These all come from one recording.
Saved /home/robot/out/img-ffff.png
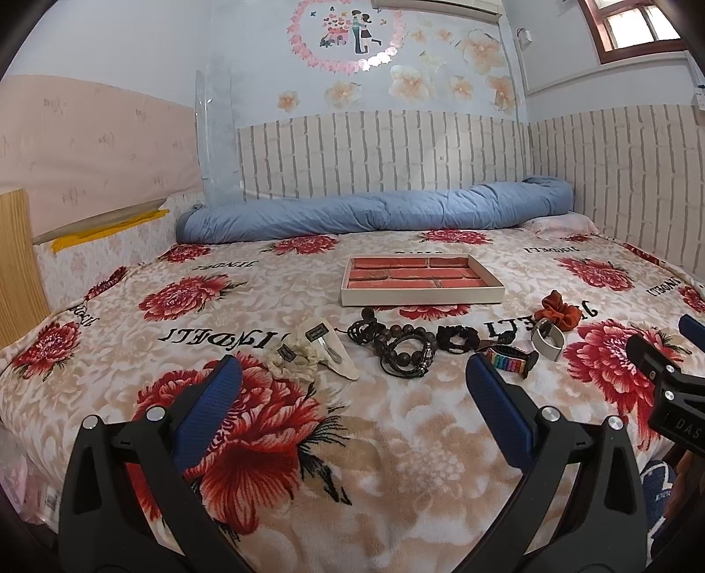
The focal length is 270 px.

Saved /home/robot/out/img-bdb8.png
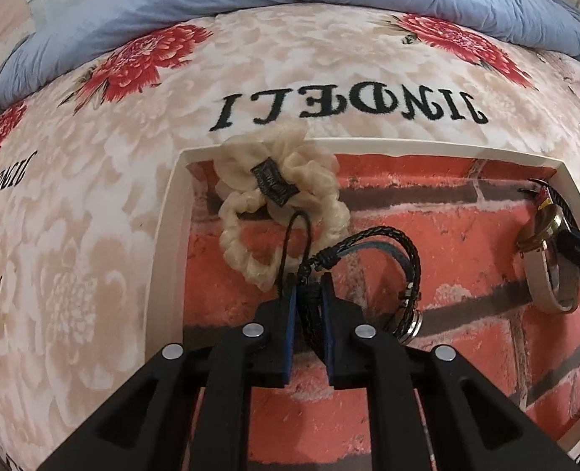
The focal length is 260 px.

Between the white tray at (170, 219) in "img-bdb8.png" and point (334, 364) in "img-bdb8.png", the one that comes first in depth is point (334, 364) in "img-bdb8.png".
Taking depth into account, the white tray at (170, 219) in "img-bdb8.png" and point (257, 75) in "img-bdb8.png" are 18.7 cm apart.
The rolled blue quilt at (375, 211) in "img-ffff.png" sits 112.4 cm from the camera.
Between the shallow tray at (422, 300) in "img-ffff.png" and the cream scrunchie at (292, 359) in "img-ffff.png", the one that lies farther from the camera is the shallow tray.
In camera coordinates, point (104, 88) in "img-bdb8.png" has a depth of 25.7 cm.
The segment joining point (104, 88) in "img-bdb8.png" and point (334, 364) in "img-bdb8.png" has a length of 41.8 cm.
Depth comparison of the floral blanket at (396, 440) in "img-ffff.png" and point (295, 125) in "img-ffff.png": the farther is point (295, 125) in "img-ffff.png".
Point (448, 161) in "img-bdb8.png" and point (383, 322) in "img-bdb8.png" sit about 11.8 cm from each other.
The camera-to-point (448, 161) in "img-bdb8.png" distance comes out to 15.1 cm.
